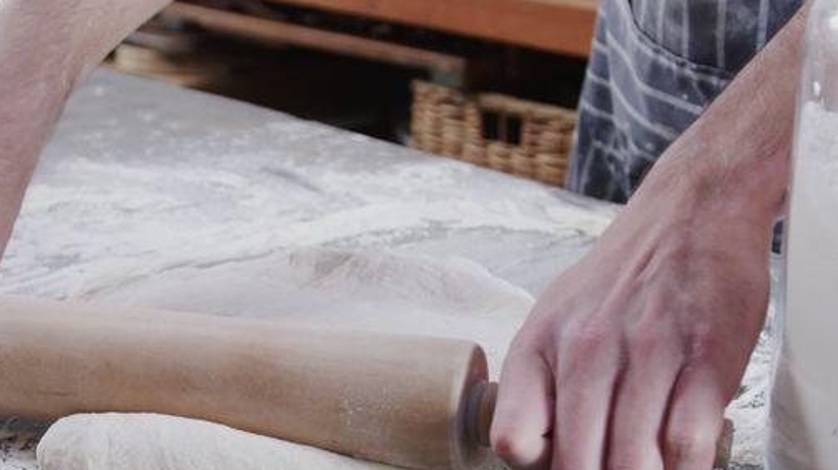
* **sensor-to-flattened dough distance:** 4.1 feet
